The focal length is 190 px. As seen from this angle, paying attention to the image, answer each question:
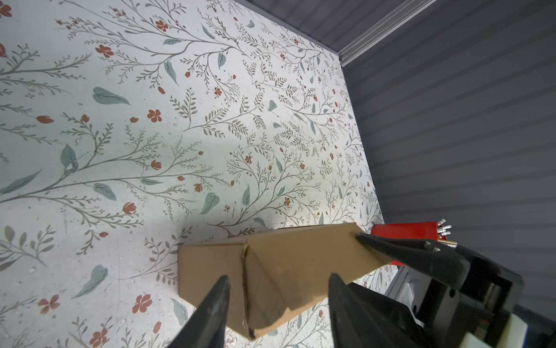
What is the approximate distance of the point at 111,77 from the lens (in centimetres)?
22.6

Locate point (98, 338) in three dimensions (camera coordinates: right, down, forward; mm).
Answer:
(-164, 140, 177)

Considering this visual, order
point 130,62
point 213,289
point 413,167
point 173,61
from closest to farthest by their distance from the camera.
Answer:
point 213,289, point 130,62, point 173,61, point 413,167

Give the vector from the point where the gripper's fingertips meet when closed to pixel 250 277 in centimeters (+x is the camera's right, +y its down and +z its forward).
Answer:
(-1.7, 1.0, 2.9)

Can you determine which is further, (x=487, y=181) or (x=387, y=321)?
(x=487, y=181)

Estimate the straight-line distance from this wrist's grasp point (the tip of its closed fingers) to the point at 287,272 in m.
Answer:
0.027

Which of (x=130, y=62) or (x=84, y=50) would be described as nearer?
(x=84, y=50)

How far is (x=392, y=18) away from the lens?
24.21 inches

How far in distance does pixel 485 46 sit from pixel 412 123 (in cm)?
22.3

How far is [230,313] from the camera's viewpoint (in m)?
0.134

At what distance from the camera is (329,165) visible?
49.7 cm

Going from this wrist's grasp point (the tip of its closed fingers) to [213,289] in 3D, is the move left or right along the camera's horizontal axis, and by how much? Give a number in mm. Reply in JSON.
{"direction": "left", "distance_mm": 26}

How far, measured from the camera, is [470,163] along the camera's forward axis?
0.537 metres

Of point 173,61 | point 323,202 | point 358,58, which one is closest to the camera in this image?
point 173,61

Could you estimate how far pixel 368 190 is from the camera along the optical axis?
0.614 m

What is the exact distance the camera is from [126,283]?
19.8 centimetres

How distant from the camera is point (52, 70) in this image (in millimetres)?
194

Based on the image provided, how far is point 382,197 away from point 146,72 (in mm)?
745

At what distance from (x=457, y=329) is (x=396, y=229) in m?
0.434

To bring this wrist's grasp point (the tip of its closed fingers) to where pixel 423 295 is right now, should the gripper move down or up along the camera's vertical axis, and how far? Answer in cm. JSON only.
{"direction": "down", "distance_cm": 5.7}

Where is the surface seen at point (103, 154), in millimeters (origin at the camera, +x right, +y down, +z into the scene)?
(-186, -19, 207)

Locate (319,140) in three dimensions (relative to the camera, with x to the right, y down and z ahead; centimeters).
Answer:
(10.3, -7.8, 49.0)

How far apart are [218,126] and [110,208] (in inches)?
6.63

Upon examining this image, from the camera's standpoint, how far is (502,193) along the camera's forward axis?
50.2cm

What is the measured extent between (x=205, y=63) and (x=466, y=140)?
0.681m

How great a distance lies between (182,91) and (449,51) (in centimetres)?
70.2

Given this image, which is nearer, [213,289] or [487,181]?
[213,289]
